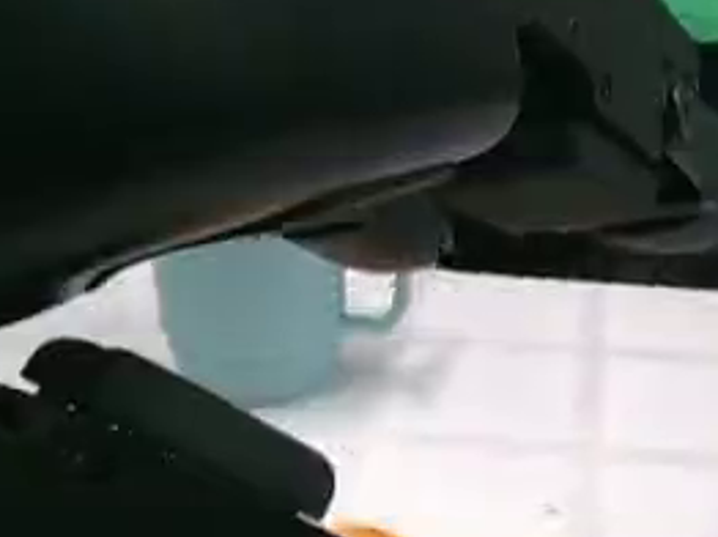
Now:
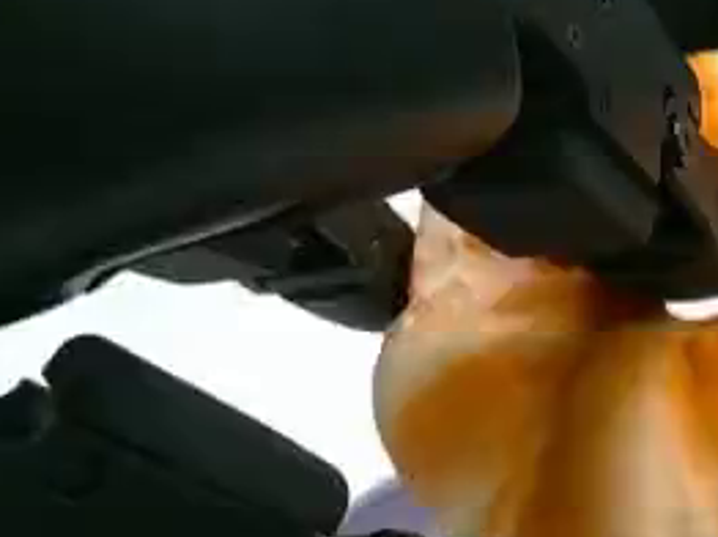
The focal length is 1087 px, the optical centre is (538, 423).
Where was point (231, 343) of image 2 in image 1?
[678, 393]
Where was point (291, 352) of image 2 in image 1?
out of view
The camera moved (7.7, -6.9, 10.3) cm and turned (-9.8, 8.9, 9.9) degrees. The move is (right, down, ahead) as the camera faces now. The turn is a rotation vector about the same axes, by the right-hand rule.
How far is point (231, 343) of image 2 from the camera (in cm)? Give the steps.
In image 1: (678, 393)
Lens distortion: small
Without the rotation = (678, 393) rotated by (9.8, -8.9, -9.9) degrees = (486, 196)
Parallax in x = 486 − 231 = 255 px
Pixels from centre = 486 − 538 = -52 px
Depth = (focal length × move right − pixels from centre × move ahead) ÷ parallax = (1087 × 7.7 − (-52) × 10.3) ÷ 255 = (8369.9 − (-535.6)) ÷ 255 = 8905.5 ÷ 255 = 34.9 cm
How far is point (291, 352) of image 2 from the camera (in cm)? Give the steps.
In image 1: out of view, so can't triangulate
Depth ≈ 34.6 cm
